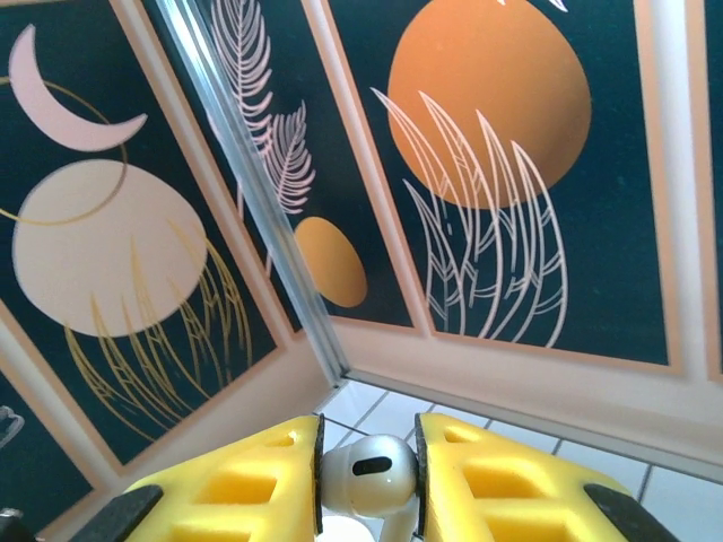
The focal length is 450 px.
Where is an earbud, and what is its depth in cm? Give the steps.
Location: (367, 474)
Endpoints: (369, 436), (369, 516)
Apparent size = 516 - 436 = 80 px
Actual size: about 1.5 cm
Distance from the camera = focal length * actual size / apparent size = 450 * 1.5 / 80 = 8.4 cm
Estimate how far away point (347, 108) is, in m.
0.585
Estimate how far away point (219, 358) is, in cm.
76.0
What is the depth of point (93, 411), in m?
0.627
